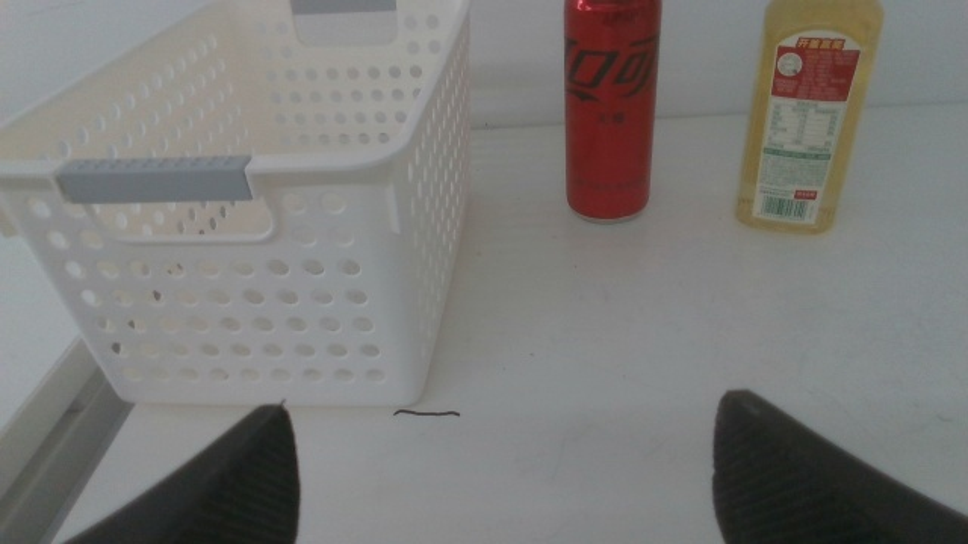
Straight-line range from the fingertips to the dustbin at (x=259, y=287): 0.20 meters.
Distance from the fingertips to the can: 0.32 meters.
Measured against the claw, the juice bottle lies right.
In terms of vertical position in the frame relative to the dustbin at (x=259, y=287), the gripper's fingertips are further down.
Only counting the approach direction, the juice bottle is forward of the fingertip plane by 0.29 meters.
